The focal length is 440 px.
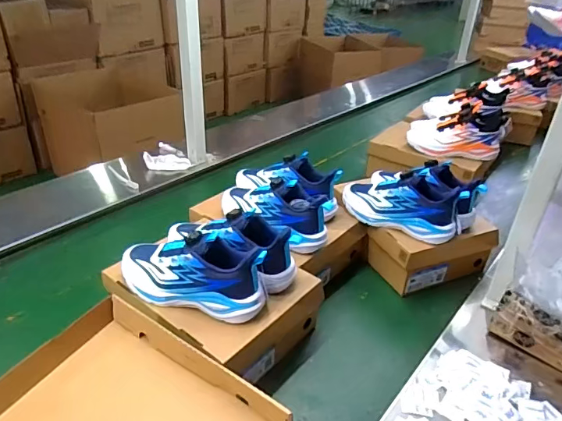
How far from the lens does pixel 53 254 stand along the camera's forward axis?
0.965 metres

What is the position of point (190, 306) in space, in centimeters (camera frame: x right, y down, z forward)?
(-14.1, 15.0, 68.9)

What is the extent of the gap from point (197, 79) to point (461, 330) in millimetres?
909

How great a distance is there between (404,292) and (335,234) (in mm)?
191

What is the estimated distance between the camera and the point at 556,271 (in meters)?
0.790

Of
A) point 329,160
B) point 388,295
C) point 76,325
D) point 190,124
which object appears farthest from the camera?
point 329,160

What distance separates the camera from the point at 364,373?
2.451 ft

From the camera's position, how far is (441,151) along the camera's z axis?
126.4 centimetres

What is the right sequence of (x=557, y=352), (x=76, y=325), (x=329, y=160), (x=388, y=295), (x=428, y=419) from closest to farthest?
(x=76, y=325)
(x=428, y=419)
(x=557, y=352)
(x=388, y=295)
(x=329, y=160)

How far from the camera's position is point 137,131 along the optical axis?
91.67 inches

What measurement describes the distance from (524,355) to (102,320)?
2.266 ft

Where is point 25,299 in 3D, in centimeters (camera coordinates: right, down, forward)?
(-50.7, 17.7, 87.4)

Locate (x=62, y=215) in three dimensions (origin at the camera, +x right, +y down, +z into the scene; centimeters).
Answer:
(-58.8, 1.4, 118.1)

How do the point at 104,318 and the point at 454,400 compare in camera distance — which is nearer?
the point at 104,318

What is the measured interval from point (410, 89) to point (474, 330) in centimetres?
217.1

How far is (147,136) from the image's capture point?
2.393 metres

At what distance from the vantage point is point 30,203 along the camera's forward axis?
1121mm

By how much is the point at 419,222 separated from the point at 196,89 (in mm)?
720

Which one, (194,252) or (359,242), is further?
(359,242)

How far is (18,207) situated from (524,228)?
1.133 m

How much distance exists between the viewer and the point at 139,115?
91.36 inches

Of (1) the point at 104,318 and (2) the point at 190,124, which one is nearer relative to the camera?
(1) the point at 104,318

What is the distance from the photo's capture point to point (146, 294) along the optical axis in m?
0.699
